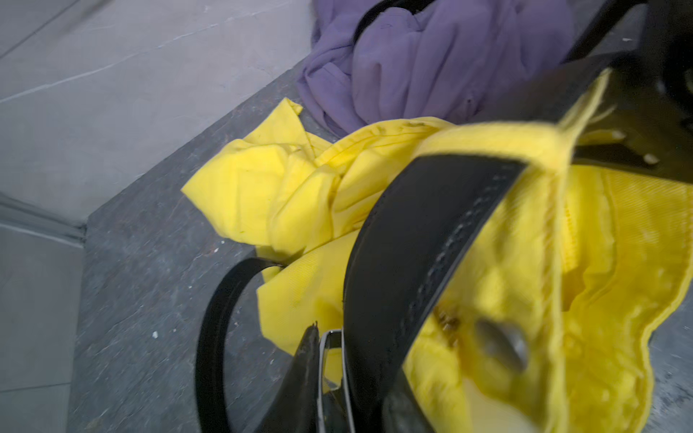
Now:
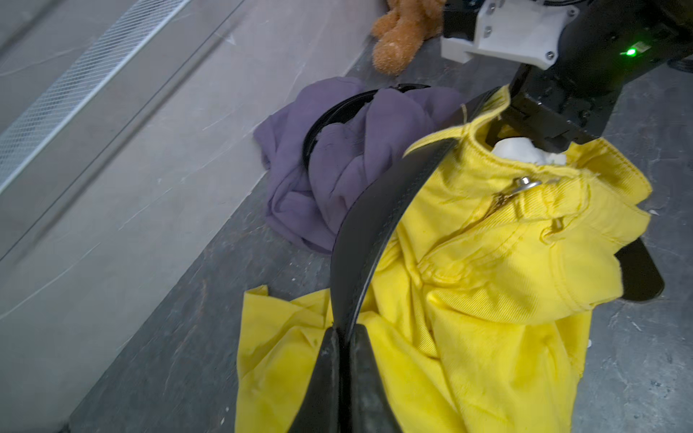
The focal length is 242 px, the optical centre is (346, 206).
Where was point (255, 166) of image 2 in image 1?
[303, 41]
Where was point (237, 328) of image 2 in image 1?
hidden
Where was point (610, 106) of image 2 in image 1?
moved
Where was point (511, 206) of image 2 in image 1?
moved
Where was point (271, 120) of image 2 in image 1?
out of view
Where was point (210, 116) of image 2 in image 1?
out of view
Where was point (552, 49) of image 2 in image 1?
out of view
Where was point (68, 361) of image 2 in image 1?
[94, 164]
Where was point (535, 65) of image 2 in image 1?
moved
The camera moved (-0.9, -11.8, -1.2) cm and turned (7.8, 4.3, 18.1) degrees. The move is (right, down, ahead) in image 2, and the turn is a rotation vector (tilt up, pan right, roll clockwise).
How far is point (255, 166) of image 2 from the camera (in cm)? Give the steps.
In image 1: (303, 41)
Lens distortion: small, but non-square pixels can throw off triangulation
Estimated depth ≈ 54.1 cm
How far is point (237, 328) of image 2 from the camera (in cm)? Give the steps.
In image 1: hidden, so can't triangulate
Estimated depth ≈ 40.3 cm
